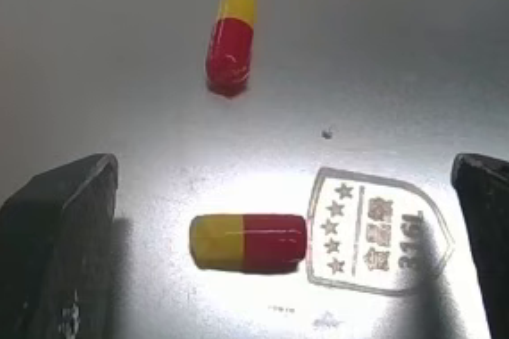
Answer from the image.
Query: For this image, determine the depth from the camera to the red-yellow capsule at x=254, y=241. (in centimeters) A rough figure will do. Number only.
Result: 11
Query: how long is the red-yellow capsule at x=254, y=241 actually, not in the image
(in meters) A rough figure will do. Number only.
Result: 0.02
